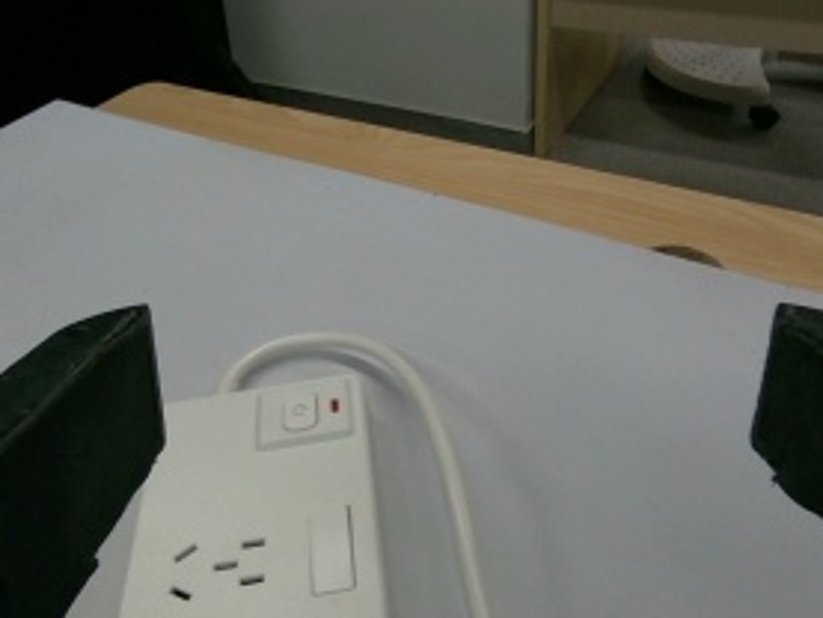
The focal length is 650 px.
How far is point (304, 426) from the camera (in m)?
0.249
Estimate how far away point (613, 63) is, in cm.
187.1
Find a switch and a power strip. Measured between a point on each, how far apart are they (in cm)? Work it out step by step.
Switch: at (334, 574), depth ≈ 20.6 cm
Power strip: at (254, 560), depth ≈ 21.2 cm
Offset in the image plane ≈ 2.7 cm
Depth offset = 21.2 - 20.6 = 0.6 cm
Distance = sqrt(offset in the image plane^2 + depth offset^2) = sqrt(2.7^2 + 0.6^2) = 2.8 cm
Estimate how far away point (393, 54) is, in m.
1.609
